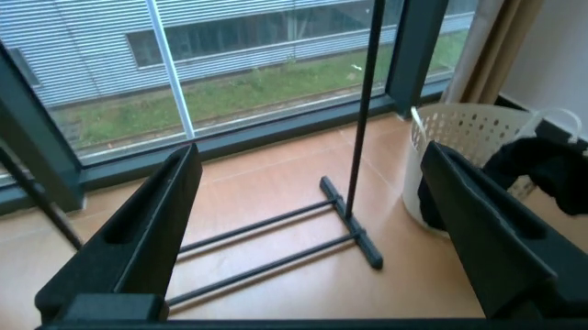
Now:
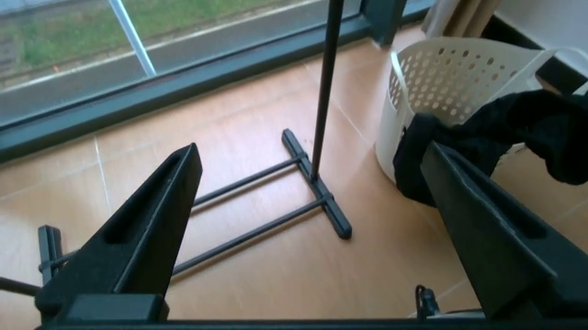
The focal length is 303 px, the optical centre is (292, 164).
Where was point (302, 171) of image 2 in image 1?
[338, 211]
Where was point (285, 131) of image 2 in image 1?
[323, 178]
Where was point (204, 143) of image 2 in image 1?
[252, 185]
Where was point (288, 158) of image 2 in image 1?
[325, 199]
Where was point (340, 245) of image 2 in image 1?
[372, 274]
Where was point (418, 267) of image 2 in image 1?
[449, 299]
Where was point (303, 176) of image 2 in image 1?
[338, 215]
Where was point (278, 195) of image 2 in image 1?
[316, 229]
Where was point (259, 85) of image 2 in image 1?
[300, 144]
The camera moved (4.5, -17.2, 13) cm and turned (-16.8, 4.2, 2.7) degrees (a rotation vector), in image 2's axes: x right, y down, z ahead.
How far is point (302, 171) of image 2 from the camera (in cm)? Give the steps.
Match in image 1: (338, 211)
Lens distortion: small
Corrected for the turn = (338, 211) rotated by (16.8, -4.2, -2.7) degrees = (315, 120)
Disparity in y = 120 − 171 = -51 px
Pixels from centre = 120 − 164 = -44 px
Depth = (focal length × move down − pixels from centre × move ahead) ÷ disparity = (303 × (-17.2) − (-44) × 13) ÷ (-51) = (-5211.6 − (-572)) ÷ (-51) = -4639.6 ÷ (-51) = 91.0 cm
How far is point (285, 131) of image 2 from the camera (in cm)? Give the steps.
Match in image 1: (323, 178)
Lens distortion: small
Corrected for the turn = (323, 178) rotated by (16.8, -4.2, -2.7) degrees = (300, 87)
Disparity in y = 87 − 131 = -44 px
Pixels from centre = 87 − 164 = -77 px
Depth = (focal length × move down − pixels from centre × move ahead) ÷ disparity = (303 × (-17.2) − (-77) × 13) ÷ (-44) = (-5211.6 − (-1001)) ÷ (-44) = -4210.6 ÷ (-44) = 95.7 cm
